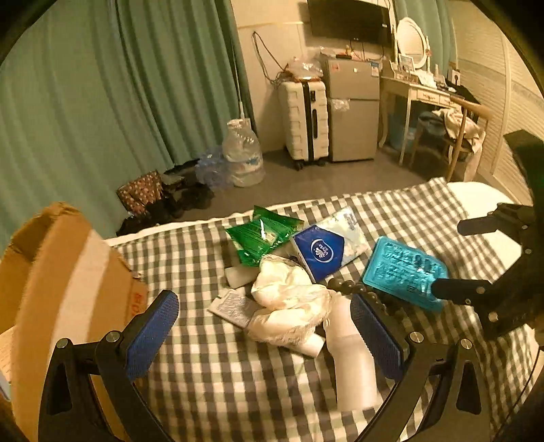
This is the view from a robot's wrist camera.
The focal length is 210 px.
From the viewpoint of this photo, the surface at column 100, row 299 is thirteen centimetres away.
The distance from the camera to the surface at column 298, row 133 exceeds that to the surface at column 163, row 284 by one hundred five centimetres.
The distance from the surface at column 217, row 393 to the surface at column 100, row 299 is thirteen centimetres.
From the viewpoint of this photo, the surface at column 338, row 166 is one hundred forty-three centimetres away.
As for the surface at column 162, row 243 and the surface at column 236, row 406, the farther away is the surface at column 162, row 243.
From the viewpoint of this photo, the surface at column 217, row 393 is fourteen centimetres away.
